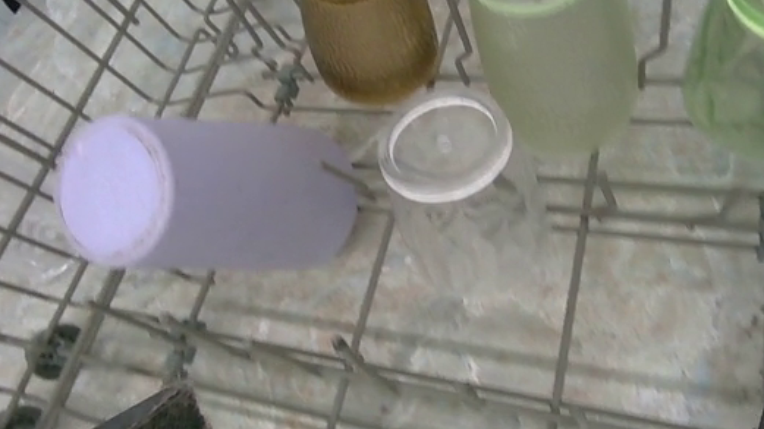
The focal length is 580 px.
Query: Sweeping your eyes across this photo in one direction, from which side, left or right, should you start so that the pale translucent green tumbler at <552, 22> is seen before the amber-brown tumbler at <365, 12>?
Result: right
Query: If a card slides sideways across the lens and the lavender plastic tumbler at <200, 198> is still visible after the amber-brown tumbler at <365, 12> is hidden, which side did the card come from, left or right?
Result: right
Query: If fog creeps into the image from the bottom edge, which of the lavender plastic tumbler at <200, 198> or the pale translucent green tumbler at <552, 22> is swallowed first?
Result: the lavender plastic tumbler
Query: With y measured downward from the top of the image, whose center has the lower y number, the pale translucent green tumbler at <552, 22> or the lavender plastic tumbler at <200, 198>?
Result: the pale translucent green tumbler
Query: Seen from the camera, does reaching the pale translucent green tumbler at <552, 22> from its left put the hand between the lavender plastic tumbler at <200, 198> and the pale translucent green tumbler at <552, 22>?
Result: yes
